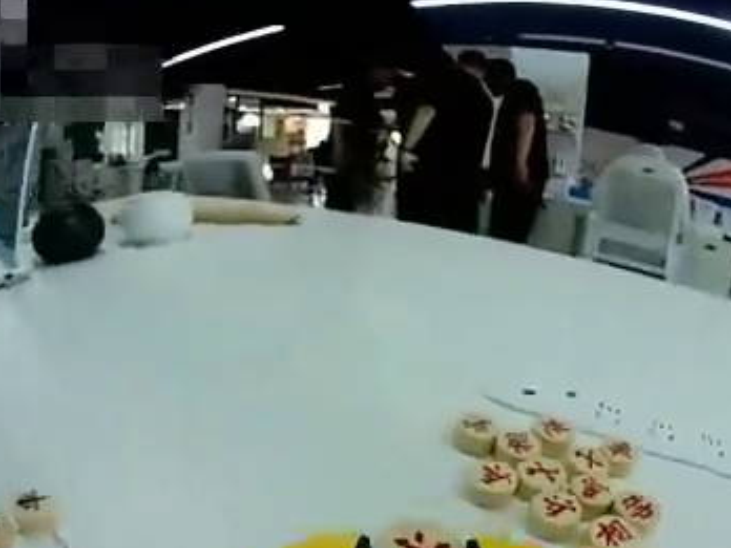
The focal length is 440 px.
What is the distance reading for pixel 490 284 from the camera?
1.848 feet

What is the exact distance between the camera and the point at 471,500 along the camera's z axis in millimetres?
196

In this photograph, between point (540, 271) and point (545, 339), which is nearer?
point (545, 339)

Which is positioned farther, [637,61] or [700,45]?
[637,61]

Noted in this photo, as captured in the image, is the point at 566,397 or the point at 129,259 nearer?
the point at 566,397

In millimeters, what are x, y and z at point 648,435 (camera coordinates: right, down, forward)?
(191, 106, 243)

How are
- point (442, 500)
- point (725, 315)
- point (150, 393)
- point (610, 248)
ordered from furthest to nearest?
point (610, 248) → point (725, 315) → point (150, 393) → point (442, 500)

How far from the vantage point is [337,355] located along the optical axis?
34.8 centimetres

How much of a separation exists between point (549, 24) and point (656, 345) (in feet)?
16.361

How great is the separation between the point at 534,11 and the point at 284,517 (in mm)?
5010

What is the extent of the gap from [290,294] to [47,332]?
27.0cm

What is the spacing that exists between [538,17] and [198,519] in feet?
16.983

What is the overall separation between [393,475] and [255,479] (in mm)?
73

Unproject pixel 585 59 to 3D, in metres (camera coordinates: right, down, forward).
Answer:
(1.889, -2.015, 3.351)

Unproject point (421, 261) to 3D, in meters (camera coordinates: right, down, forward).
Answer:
(0.083, -0.019, 0.665)

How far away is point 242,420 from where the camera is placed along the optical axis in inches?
10.08

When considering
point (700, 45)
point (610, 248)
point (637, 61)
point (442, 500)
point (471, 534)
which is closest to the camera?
point (471, 534)

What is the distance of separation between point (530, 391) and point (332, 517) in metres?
0.185

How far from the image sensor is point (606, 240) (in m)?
2.172

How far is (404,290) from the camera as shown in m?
0.520

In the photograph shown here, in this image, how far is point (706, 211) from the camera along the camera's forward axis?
389.2 centimetres

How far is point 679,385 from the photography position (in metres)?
0.313

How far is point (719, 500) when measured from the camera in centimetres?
17.3
